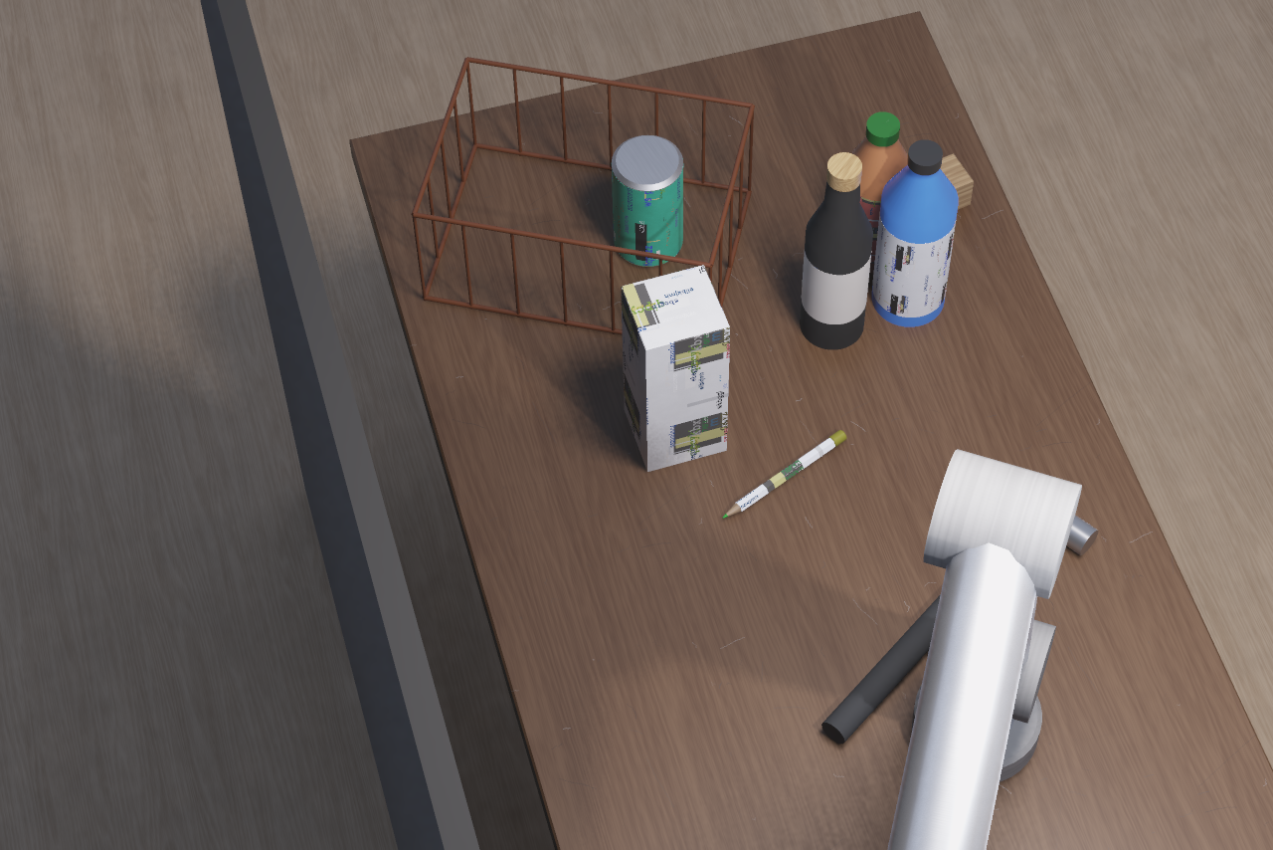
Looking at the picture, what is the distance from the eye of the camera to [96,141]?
3411 mm

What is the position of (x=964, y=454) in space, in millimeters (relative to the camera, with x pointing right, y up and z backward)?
(222, -20, -1809)

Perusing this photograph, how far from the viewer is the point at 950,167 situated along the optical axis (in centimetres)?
254.3

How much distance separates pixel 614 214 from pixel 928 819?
91.9cm

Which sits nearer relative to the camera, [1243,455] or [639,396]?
[639,396]

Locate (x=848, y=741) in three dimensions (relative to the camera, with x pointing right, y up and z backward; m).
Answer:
(0.179, -0.266, -2.250)

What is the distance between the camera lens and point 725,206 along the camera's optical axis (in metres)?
2.403

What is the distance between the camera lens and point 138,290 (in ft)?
10.757

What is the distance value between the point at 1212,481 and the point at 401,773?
1.363 meters

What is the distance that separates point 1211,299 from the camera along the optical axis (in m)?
3.251

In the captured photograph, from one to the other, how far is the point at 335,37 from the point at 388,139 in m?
0.926

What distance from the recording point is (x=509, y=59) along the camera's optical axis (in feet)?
11.417

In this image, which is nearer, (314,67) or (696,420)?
(696,420)

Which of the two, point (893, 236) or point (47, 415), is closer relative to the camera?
point (893, 236)

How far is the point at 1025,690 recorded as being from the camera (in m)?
2.107

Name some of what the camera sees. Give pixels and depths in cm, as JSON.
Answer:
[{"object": "pencil", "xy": [787, 473], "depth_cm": 238.7}, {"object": "can", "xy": [647, 198], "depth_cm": 243.9}]

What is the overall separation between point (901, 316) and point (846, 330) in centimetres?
5.9

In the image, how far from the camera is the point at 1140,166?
3.367 m
